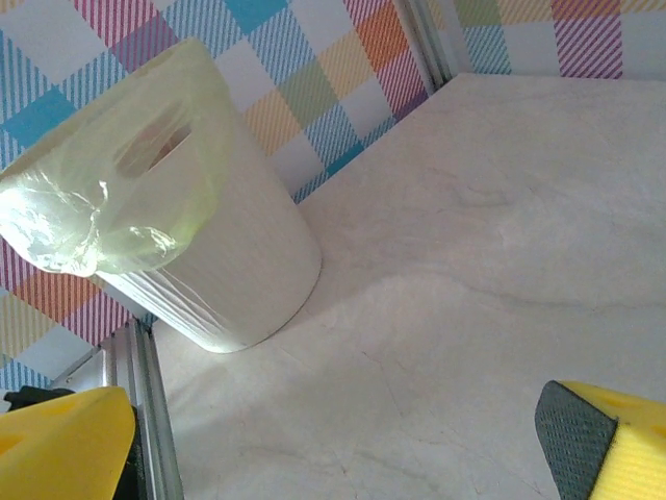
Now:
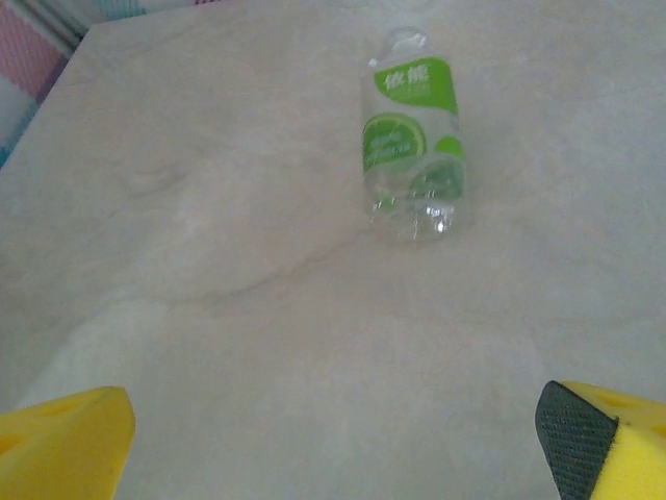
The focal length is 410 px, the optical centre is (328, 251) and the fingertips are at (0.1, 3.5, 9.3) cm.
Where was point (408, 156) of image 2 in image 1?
out of view
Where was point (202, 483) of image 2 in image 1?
[460, 418]
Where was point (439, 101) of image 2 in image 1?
out of view
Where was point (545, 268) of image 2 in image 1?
out of view
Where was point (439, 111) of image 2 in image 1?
out of view
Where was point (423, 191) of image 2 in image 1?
out of view
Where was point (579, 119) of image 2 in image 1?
out of view
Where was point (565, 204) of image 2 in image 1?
out of view
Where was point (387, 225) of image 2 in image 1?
out of view
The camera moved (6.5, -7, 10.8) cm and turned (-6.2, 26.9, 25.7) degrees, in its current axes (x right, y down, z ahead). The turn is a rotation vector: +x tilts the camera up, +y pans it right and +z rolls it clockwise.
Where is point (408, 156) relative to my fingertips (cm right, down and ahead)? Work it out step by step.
Match in image 1: out of view, so can't triangulate
Estimated depth ~ 22.0 cm
Right of the camera = (x - centre x) * depth / focal length = (408 - 328) * 22.0 / 410 = 4.3 cm
Down from the camera = (y - centre y) * depth / focal length = (156 - 251) * 22.0 / 410 = -5.1 cm
From the fingertips = (right, down, depth) - fingertips = (4.3, -5.1, 22.0) - (0.1, 3.5, 9.3) = (4.2, -8.6, 12.7) cm
Between the fingers? no
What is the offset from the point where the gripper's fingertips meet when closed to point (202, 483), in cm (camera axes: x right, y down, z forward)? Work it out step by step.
Match in image 1: (460, 418)
Lens distortion: small
With the camera's turn undone = (460, 418) rotated by (6.2, -26.9, -25.7) degrees = (312, 334)
Disparity in y = 334 - 483 = -149 px
Pixels from centre = 334 - 251 = 83 px
Depth = (focal length * move down - pixels from centre * move ahead) / disparity = (410 * (-7) - 83 * 10.8) / (-149) = (-2870 - 896.4) / (-149) = -3766.4 / (-149) = 25.3 cm
Right of the camera ~ -7.8 cm
Down from the camera ~ 14.5 cm
From the fingertips = (right, down, depth) - fingertips = (-7.8, 14.5, 25.3) - (0.1, 3.5, 9.3) = (-7.9, 11.0, 16.0) cm
Between the fingers? no
